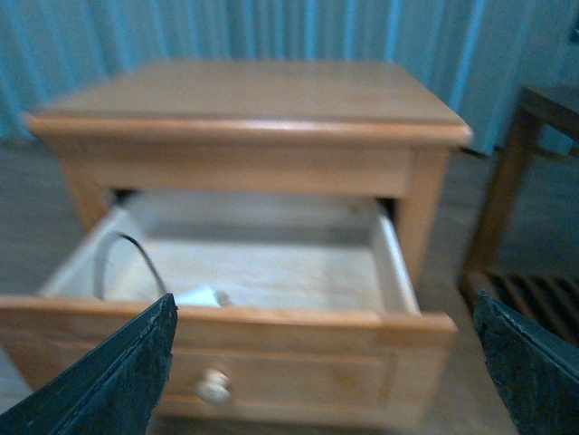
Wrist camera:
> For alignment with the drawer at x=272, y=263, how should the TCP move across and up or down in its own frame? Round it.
left: 1 inch, down: 9 inches
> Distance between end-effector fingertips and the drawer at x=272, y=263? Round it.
approx. 15 inches
